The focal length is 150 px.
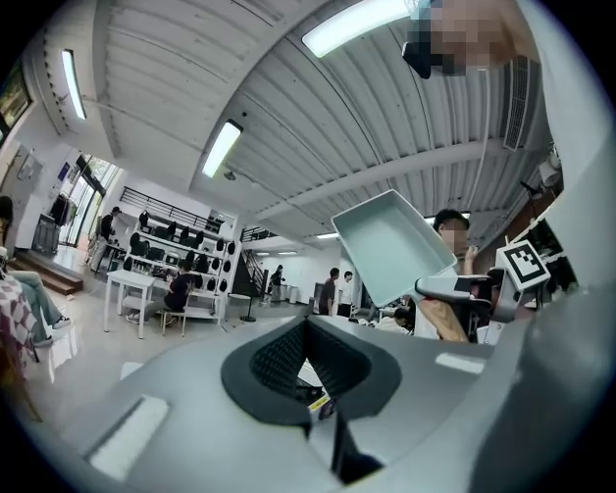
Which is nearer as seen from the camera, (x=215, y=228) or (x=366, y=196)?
(x=366, y=196)

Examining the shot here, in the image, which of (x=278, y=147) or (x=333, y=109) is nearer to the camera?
(x=333, y=109)

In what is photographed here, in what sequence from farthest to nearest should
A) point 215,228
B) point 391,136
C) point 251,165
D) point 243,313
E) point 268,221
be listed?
point 215,228 > point 268,221 > point 243,313 > point 251,165 > point 391,136

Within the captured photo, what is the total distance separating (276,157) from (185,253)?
2482 millimetres

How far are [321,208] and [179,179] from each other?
335.9 centimetres

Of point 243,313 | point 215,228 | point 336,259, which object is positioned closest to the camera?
point 243,313

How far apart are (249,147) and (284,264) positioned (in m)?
4.97

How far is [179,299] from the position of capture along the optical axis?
5.479 ft

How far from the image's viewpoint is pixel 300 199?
2853 mm

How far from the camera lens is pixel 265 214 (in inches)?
145.37

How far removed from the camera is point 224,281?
2.78m

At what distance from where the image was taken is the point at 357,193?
8.621 feet

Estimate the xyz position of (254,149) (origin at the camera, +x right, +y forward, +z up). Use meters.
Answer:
(-0.786, 1.869, 1.432)

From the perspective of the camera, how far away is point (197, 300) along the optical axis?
294.0 cm

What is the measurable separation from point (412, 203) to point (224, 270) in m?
4.12

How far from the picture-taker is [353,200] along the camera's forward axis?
2853mm

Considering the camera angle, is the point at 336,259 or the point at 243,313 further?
the point at 336,259

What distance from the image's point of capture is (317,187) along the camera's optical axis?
261.2 centimetres

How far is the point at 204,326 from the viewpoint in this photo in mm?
2318

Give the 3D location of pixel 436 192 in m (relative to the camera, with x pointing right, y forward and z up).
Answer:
(2.323, 2.096, 0.972)

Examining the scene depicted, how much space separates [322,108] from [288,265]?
5549 millimetres

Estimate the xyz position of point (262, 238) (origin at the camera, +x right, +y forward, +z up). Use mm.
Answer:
(-1987, 6259, 341)

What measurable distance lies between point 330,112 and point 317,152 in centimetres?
61.4
